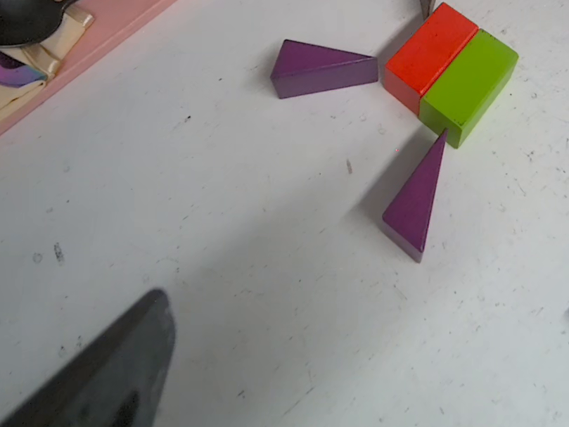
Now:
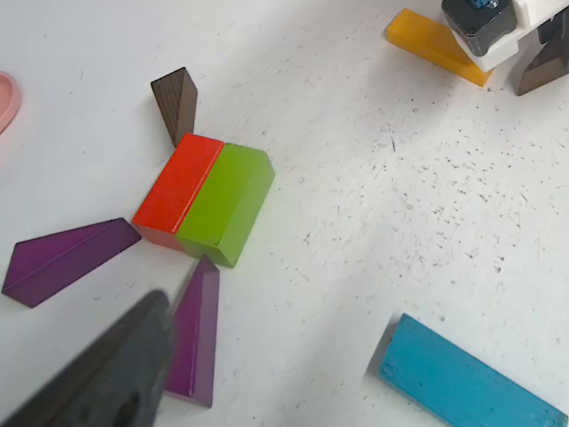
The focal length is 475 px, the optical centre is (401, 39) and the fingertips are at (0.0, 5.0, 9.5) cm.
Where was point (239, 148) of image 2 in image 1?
[494, 41]
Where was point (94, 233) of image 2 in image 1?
[351, 61]
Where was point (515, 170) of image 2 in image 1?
out of view
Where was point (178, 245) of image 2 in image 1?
[415, 106]
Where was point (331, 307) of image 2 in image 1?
[544, 232]
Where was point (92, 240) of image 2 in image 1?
[347, 66]
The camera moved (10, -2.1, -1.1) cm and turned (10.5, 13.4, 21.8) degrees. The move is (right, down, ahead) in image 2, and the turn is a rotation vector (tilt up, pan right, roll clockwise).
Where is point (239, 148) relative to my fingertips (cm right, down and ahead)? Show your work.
Match in image 1: (494, 41)
Lens distortion: small
Corrected for the turn = (494, 41) rotated by (-10.5, -13.4, -21.8) degrees = (395, 113)
Disparity in x = 395 - 239 = 156 px
Pixels from centre = 395 - 401 = -6 px
Depth = (focal length × move right - pixels from centre × move ahead) / disparity = (475 × 10 - (-6) × (-1.1)) / 156 = (4750 - 6.6) / 156 = 4743.4 / 156 = 30.4 cm
Right of the camera ≈ -10.4 cm
Down from the camera ≈ 6.6 cm
From the fingertips = (right, down, depth) - fingertips = (-10.4, 6.6, 30.4) - (0.0, 5.0, 9.5) = (-10.4, 1.6, 20.9) cm
Between the fingers? no
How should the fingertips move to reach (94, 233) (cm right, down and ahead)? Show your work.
Match in image 1: (351, 61)
Lens distortion: small
Corrected for the turn = (351, 61) rotated by (-10.5, -13.4, -21.8) degrees = (263, 193)
Disparity in x = 263 - 94 = 169 px
Pixels from centre = 263 - 401 = -138 px
Depth = (focal length × move right - pixels from centre × move ahead) / disparity = (475 × 10 - (-138) × (-1.1)) / 169 = (4750 - 151.8) / 169 = 4598.2 / 169 = 27.2 cm
Right of the camera ≈ -17.6 cm
Down from the camera ≈ 10.5 cm
From the fingertips = (right, down, depth) - fingertips = (-17.6, 10.5, 27.2) - (0.0, 5.0, 9.5) = (-17.6, 5.5, 17.7) cm
Between the fingers? no
